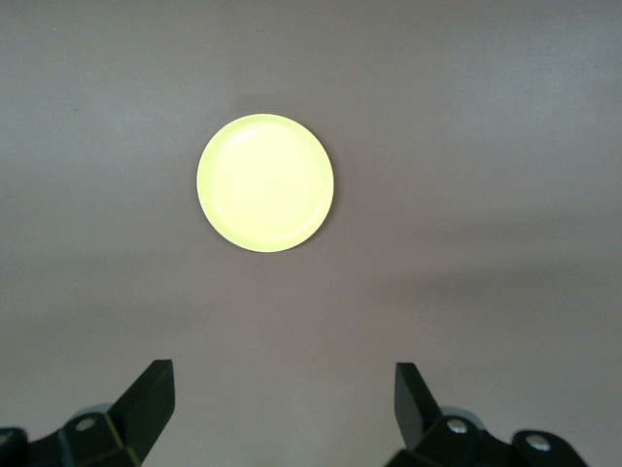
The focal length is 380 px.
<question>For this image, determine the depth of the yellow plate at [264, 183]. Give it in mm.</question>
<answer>519</answer>
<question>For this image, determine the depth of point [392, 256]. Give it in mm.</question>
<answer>539</answer>
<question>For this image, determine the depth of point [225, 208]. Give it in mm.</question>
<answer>528</answer>
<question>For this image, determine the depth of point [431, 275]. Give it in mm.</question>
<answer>543</answer>
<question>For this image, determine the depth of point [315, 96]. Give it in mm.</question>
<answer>500</answer>
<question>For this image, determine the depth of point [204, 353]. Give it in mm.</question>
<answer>583</answer>
